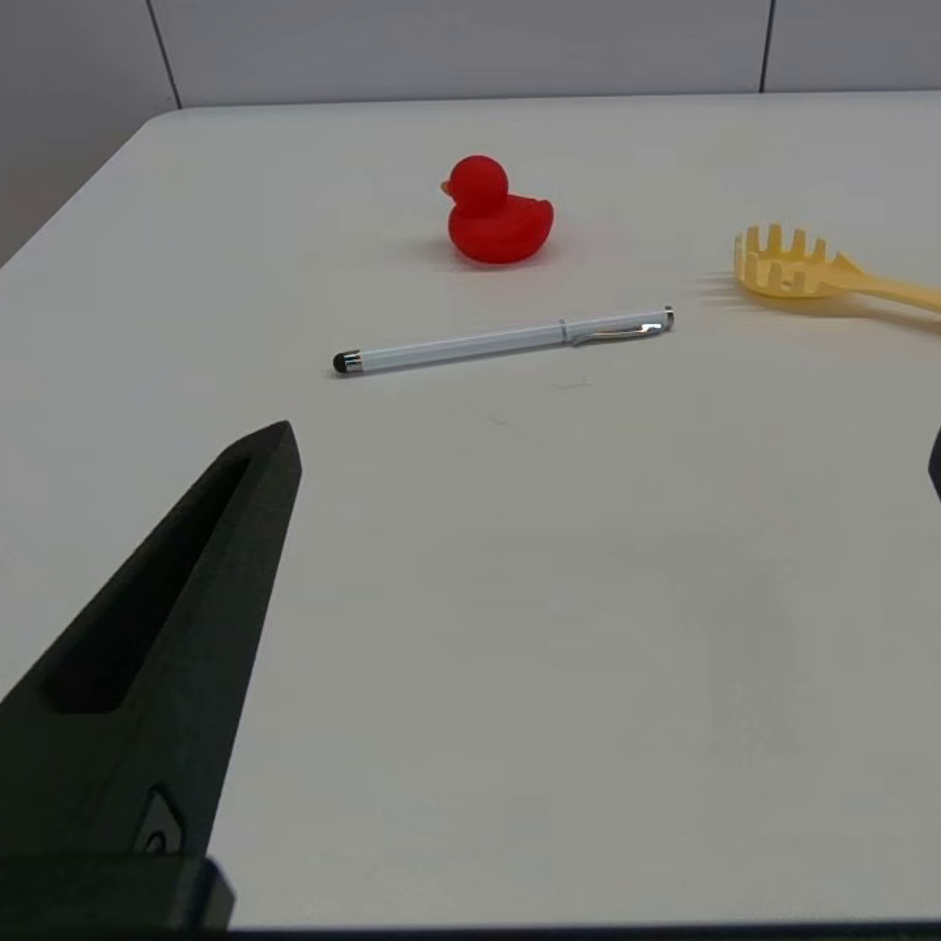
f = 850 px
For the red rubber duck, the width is 35 mm.
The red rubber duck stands 41 mm high.
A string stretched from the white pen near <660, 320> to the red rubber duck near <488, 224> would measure 98 mm.
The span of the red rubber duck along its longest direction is 52 mm.
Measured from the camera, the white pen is 354 mm away.
